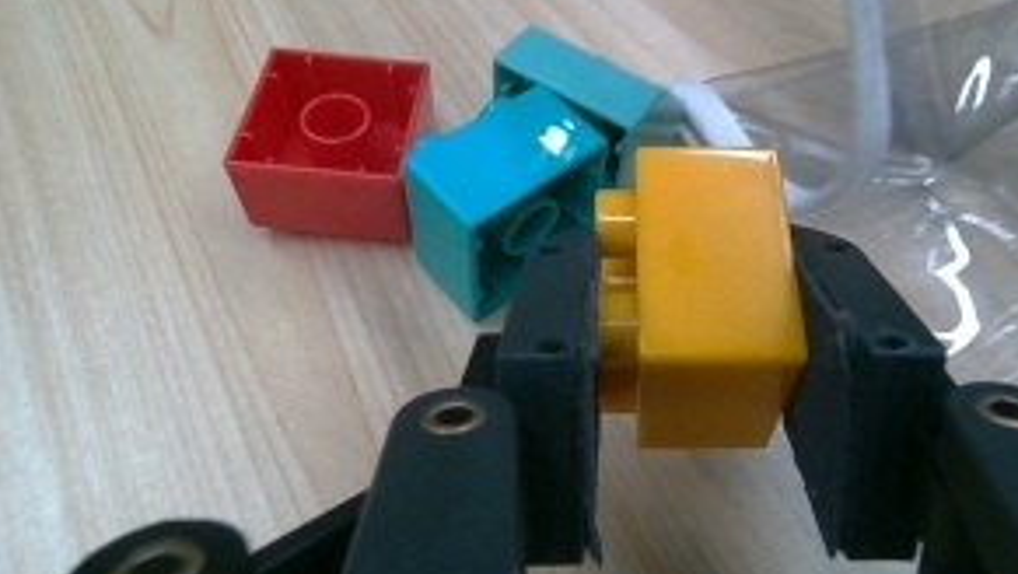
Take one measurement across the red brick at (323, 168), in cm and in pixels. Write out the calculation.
Physical span ≈ 3.7 cm
Opposite edges: (316, 236), (335, 55)
Apparent span = √((335 − 316)² + (236 − 55)²) = 182 px
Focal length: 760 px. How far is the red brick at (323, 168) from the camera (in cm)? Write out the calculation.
Depth = focal length × physical span / apparent span = 760 × 3.7 / 182 = 15.5 cm
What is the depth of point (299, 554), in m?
0.06
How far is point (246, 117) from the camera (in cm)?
14.2
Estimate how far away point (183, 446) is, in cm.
12.7
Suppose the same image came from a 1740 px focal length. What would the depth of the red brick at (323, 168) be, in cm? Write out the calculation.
Depth = focal length × physical span / apparent span = 1740 × 3.7 / 182 = 35.4 cm
